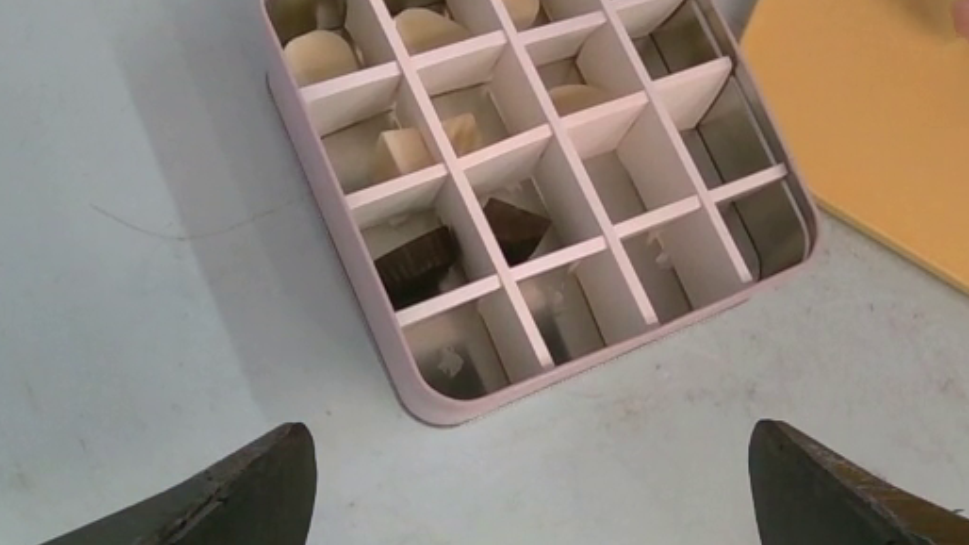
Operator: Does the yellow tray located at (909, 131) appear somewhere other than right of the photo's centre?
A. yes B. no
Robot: B. no
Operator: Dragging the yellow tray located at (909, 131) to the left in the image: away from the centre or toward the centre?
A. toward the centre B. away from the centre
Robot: A. toward the centre
